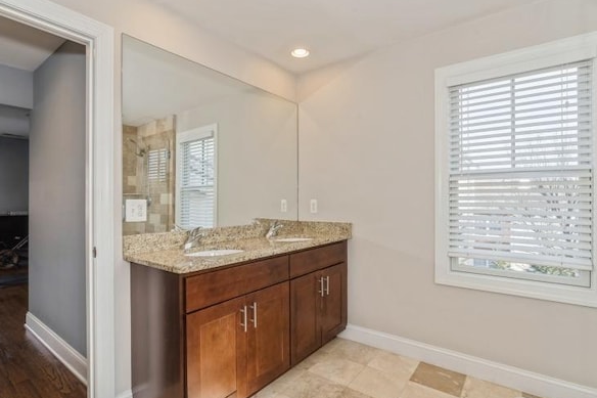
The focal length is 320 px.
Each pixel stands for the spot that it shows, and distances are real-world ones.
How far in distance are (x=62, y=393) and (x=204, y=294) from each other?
4.48ft

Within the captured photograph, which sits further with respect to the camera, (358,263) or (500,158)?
(358,263)

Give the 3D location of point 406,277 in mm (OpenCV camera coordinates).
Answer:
(838, 614, 2524)

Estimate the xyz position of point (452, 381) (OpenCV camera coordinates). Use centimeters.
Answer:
(103, 122, 216)

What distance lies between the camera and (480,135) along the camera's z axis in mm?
2239

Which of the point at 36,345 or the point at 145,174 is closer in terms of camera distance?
the point at 145,174

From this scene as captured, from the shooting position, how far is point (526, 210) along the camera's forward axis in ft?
6.79

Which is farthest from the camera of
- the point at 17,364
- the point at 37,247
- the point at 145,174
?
the point at 37,247

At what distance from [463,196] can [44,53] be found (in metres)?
3.36

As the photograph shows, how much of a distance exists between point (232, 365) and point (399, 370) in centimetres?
124

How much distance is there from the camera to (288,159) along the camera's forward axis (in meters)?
3.10

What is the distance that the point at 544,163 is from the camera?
2.02m

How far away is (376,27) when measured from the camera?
90.9 inches

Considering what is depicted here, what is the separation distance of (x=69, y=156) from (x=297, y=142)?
187 cm

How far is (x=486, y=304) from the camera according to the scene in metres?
2.21

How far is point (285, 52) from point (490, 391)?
2822 millimetres

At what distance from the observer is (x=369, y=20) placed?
2.23 m

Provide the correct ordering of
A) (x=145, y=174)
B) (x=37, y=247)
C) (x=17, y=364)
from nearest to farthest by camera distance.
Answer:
1. (x=145, y=174)
2. (x=17, y=364)
3. (x=37, y=247)

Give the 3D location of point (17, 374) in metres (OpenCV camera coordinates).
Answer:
(-1.95, 1.22, 2.21)

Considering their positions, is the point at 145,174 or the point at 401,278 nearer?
the point at 145,174

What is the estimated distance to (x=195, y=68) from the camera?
228cm

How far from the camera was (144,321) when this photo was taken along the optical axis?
5.68ft

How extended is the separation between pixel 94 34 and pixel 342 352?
8.73 ft
